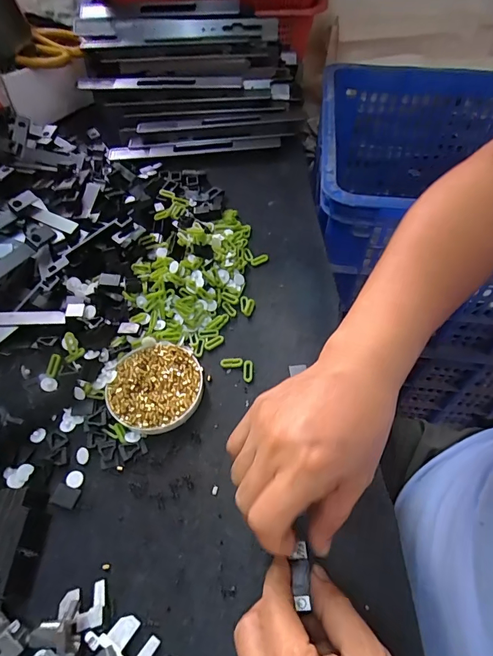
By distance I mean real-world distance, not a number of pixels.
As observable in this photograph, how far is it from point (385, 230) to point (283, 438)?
0.314 metres

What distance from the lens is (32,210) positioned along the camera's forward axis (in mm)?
403

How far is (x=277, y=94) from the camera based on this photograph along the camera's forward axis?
559 millimetres

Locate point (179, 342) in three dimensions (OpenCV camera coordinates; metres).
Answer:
(-0.058, 0.013, 0.353)

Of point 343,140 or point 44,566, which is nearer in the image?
point 44,566

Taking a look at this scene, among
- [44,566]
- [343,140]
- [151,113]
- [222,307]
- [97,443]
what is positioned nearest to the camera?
[44,566]

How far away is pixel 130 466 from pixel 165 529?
53 millimetres

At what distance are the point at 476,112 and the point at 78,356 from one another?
68.3 cm

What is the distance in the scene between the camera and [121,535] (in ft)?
0.888

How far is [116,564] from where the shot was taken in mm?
262

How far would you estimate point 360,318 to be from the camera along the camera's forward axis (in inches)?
9.96

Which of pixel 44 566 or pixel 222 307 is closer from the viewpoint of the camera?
pixel 44 566

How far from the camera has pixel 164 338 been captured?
0.350 metres

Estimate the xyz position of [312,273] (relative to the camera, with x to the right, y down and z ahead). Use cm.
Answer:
(6.6, -5.4, 40.5)

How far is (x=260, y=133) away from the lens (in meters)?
0.532

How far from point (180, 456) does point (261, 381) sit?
87 millimetres

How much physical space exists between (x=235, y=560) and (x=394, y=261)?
218 mm

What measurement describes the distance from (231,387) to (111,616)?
0.169m

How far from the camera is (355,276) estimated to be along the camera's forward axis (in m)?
0.504

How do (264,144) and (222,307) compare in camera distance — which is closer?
(222,307)

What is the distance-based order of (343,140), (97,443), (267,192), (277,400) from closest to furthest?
(277,400)
(97,443)
(267,192)
(343,140)

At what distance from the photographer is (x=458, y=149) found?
686 millimetres

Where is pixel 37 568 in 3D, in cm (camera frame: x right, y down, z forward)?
(-13.5, 15.5, 26.3)
